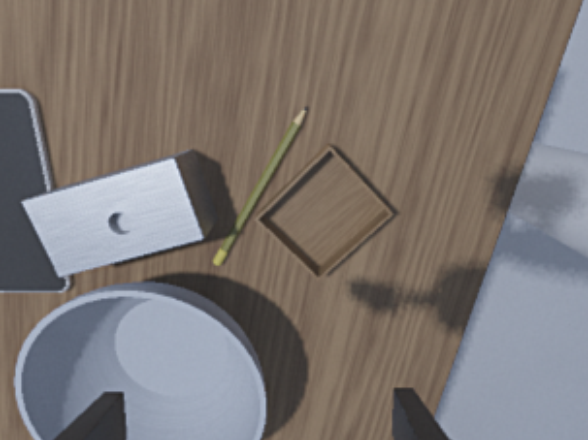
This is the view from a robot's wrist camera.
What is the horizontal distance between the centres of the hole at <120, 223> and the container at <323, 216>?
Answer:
5 inches.
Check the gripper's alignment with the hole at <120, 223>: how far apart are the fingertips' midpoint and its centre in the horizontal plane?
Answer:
4 inches.
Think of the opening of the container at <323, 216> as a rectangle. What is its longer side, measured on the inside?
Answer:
3 inches.
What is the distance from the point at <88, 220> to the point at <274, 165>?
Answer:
5 inches.
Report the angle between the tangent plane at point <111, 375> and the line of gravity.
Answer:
39°.
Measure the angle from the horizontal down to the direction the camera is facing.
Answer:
75°.
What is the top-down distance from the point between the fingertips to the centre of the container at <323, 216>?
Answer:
1 inch.
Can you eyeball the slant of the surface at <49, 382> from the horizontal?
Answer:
71°.
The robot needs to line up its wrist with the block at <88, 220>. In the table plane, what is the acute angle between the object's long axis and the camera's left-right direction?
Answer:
16°.
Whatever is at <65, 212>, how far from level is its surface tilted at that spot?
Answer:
0°.
